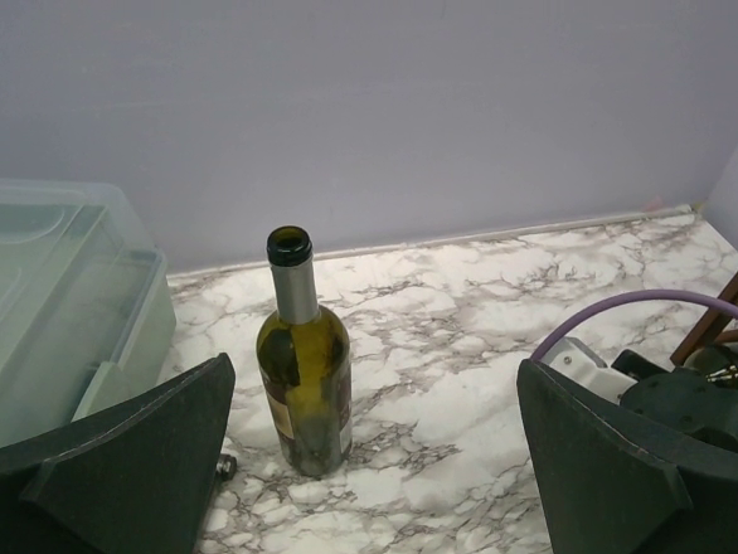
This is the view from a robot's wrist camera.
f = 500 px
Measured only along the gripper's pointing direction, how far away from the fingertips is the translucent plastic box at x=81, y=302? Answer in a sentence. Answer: The axial distance from the jaws to the translucent plastic box is 192 mm.
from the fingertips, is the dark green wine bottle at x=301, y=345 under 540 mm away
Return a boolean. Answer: True
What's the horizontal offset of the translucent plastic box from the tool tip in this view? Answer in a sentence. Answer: The lateral move that lines the hand up with the translucent plastic box is 264 mm left.
